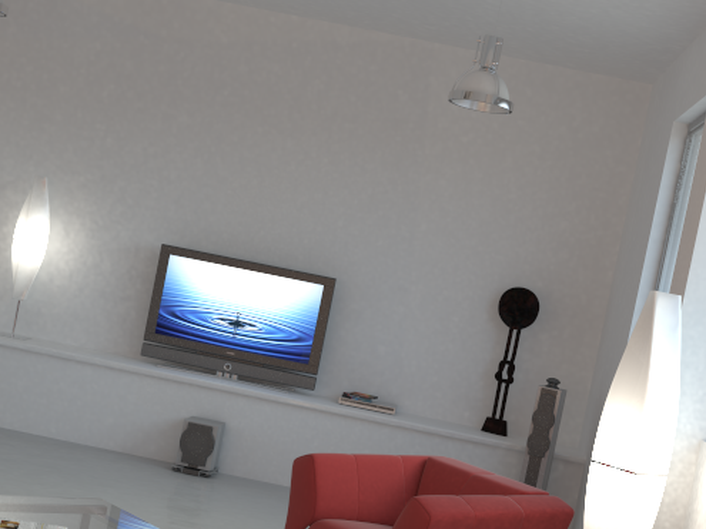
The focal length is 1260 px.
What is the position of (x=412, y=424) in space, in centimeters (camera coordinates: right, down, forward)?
(44, 116, 914)

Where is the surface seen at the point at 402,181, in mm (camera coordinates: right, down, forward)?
(389, -637, 9847)

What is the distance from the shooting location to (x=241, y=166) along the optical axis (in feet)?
32.6

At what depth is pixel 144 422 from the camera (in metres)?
9.34

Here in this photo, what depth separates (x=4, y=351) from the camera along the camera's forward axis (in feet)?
31.0

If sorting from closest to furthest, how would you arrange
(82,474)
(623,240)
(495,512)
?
(495,512) → (82,474) → (623,240)

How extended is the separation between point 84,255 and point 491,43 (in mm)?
4166

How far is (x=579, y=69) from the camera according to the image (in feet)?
31.8

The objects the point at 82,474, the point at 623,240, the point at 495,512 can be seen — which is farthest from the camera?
the point at 623,240

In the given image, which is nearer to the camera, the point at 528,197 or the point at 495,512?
the point at 495,512

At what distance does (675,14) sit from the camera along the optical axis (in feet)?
24.7

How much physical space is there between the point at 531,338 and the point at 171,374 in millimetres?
2751

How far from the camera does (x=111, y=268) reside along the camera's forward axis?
32.8 ft

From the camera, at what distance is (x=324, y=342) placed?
9853 mm

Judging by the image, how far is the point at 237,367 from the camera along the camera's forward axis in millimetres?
9655

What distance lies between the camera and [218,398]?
30.5ft

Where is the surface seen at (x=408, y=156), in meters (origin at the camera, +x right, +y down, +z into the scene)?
(0.43, -0.84, 9.85)

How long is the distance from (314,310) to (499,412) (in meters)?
1.61

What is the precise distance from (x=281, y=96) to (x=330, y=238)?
117 cm

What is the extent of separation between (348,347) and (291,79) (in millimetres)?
2126

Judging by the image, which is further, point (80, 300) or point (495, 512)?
point (80, 300)

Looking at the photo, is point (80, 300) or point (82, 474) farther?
point (80, 300)

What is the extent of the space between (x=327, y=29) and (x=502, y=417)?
328cm
